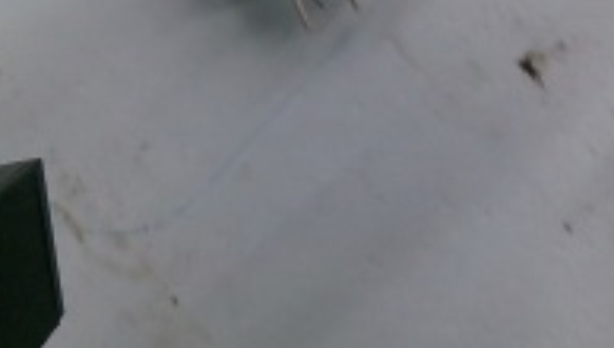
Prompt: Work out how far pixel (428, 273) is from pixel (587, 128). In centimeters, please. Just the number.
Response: 5.6

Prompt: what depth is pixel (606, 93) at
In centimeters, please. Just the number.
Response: 17.7

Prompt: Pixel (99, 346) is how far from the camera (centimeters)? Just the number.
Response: 18.2

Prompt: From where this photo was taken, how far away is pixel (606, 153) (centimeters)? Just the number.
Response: 17.8

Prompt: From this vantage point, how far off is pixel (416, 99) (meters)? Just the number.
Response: 0.179

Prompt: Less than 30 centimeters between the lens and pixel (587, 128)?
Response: yes

